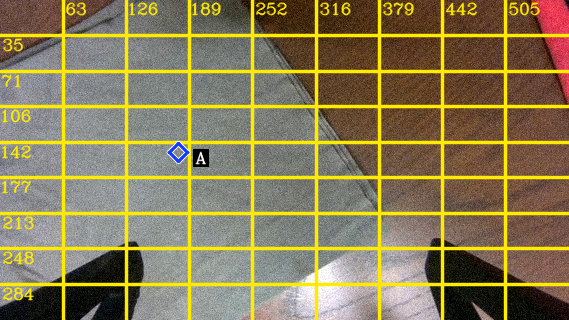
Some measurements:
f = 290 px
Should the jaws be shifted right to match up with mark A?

No

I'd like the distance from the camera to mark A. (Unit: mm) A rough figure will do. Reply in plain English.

The z-distance from the camera to mark A is 248 millimetres.

